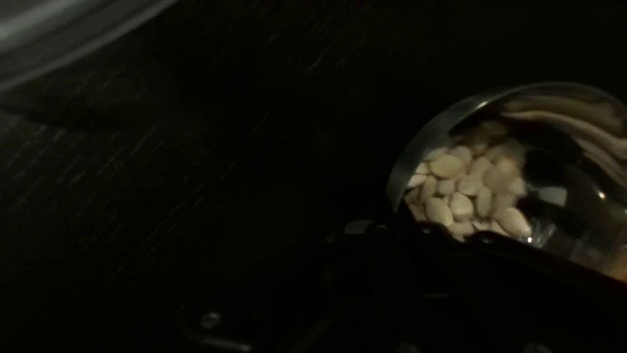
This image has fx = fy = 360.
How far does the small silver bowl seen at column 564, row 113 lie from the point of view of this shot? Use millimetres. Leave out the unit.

171

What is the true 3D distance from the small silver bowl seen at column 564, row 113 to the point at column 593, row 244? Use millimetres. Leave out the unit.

70

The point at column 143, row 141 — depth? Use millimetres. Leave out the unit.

154

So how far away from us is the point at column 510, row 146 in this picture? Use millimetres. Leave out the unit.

188

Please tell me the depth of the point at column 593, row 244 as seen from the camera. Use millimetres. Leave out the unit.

184

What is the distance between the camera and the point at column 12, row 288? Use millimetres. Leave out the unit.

155

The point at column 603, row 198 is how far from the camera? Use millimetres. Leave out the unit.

181

